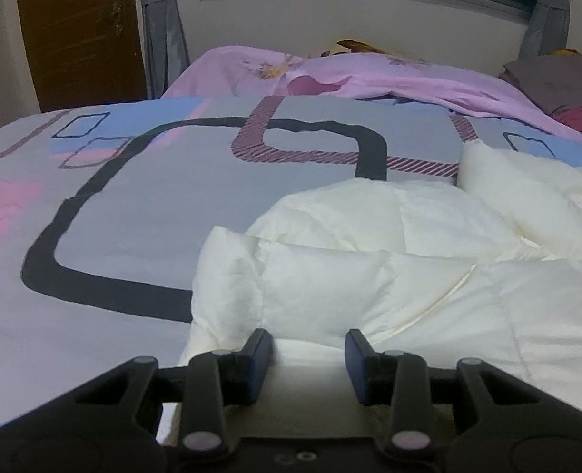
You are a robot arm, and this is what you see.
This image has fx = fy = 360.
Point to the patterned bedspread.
(172, 180)
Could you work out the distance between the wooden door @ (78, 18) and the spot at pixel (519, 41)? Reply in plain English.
They're about 7.5 feet apart.
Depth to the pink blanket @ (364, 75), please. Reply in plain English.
Its depth is about 1.8 feet.
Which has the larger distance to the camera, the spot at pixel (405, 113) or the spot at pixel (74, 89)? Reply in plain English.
That's the spot at pixel (74, 89).
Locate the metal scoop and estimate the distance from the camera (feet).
I'd need a view that shows the metal scoop, and this one doesn't.
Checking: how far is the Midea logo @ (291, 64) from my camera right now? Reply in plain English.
This photo doesn't show any Midea logo.
